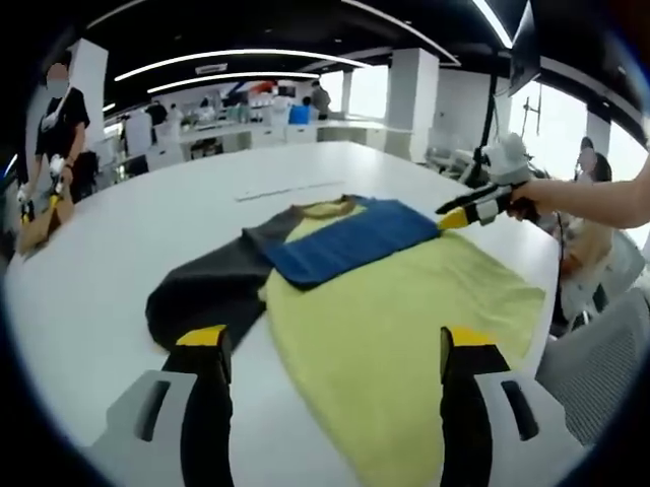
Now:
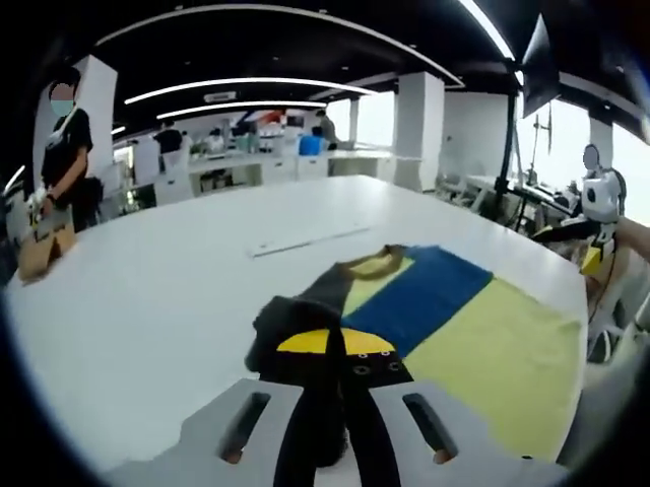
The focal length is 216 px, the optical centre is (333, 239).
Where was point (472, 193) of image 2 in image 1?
[460, 167]
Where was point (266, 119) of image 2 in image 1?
[257, 89]
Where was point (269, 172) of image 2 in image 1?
[258, 140]
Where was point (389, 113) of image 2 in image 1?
[382, 86]
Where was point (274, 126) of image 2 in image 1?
[266, 96]
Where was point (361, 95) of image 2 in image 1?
[354, 68]
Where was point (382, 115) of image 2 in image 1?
[375, 88]
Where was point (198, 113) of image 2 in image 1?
[189, 85]
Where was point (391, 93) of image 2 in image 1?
[385, 67]
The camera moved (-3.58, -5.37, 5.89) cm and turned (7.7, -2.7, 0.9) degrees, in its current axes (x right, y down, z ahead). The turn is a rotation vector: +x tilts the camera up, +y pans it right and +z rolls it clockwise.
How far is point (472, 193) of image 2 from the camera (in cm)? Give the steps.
In image 1: (460, 167)
Lens distortion: too large to triangulate
Estimated depth: about 206.1 cm
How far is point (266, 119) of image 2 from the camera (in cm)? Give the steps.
In image 1: (257, 89)
Lens distortion: too large to triangulate
Estimated depth: about 541.2 cm
